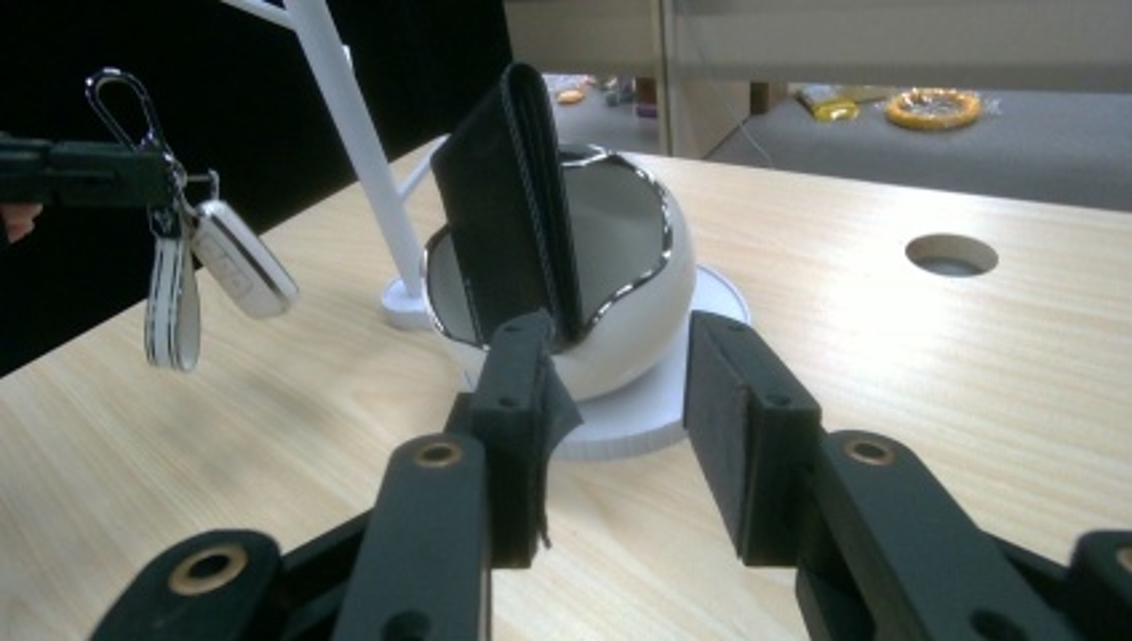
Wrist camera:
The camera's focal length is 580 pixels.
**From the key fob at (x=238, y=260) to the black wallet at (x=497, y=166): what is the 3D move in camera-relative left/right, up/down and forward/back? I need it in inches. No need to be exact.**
right 6, up 1 and back 2

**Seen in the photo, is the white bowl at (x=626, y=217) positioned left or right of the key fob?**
right

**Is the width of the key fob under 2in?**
yes

